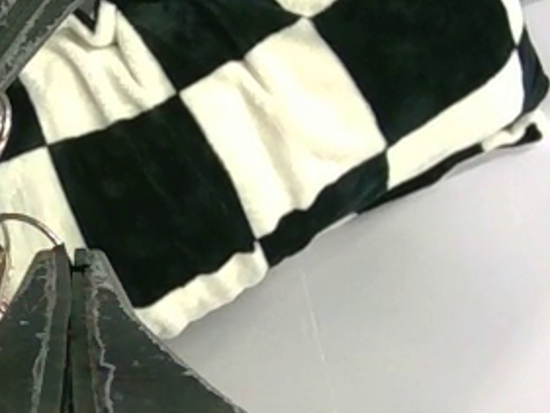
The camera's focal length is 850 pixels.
Q: What distance is the point at (462,96) from the camera at? A rough figure will do.
A: 80cm
Q: Estimate the camera's range to the point at (157,271). A rough figure will do.
A: 71cm
Q: How far is the point at (61,47) from where the picture was taken? A rough figure will do.
A: 69cm
Q: Find the distance between the point at (233,130) and the point at (229,280). A rough figure will do.
A: 14cm
Q: Would you say the point at (233,130) sits under 38cm away from the camera?
A: no
Q: Along the viewing direction, how far away is the point at (229,280)? A rough figure will do.
A: 77cm
Q: depth of the point at (325,112)
A rough figure will do.
A: 74cm
Q: Tell me the distance between the camera and the point at (81,149). A rough figure will do.
A: 67cm
